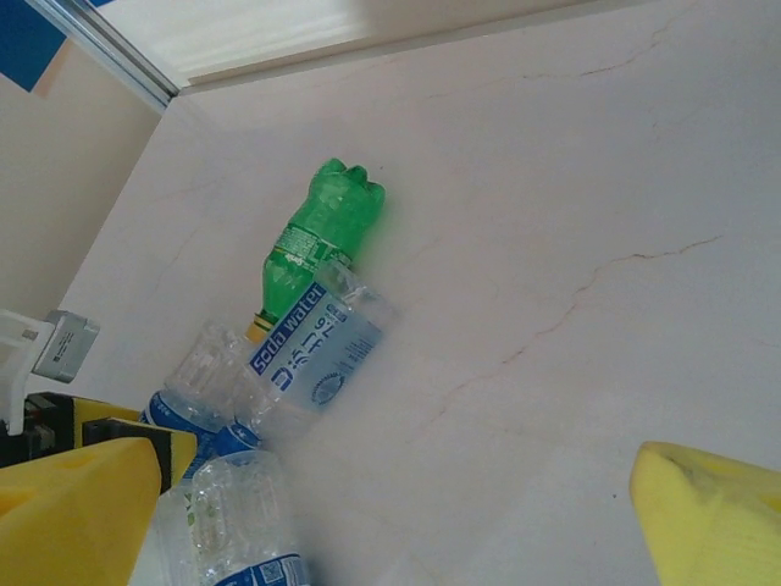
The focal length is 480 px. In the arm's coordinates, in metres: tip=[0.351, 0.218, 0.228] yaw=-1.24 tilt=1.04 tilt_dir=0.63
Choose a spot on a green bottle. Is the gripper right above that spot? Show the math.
Green bottle: at (326, 228)
Where the gripper would land: (563, 522)
Gap right in the picture ~ -0.136 m
Gap up in the picture ~ 0.205 m
Picture right, in the arm's axes = (cos(yaw), sin(yaw)) = (cos(-1.24), sin(-1.24)) = (0.325, -0.946)
Picture up, in the arm's axes = (-sin(yaw), cos(yaw)) = (0.946, 0.325)
Move = gap right * picture right + gap up * picture up = -0.136 * (0.325, -0.946) + 0.205 * (0.946, 0.325) = (0.150, 0.195) m
Goal = tip + move = (0.351, 0.218) + (0.150, 0.195) = (0.501, 0.413) m
Distance to move = sqrt(0.150**2 + 0.195**2) = 0.246 m
Lined up (within 0.02 m)? 0.246 >= 0.02, so no
